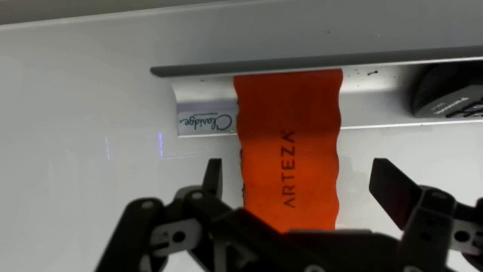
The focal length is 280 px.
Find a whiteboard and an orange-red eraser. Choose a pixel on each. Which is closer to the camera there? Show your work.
Whiteboard: at (94, 208), depth: about 22.6 cm
Orange-red eraser: at (264, 113), depth: about 14.3 cm
Compare the depths: 14.3 < 22.6
Answer: orange-red eraser
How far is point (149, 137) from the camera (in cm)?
21.3
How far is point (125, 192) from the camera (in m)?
0.224
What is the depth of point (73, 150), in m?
0.219
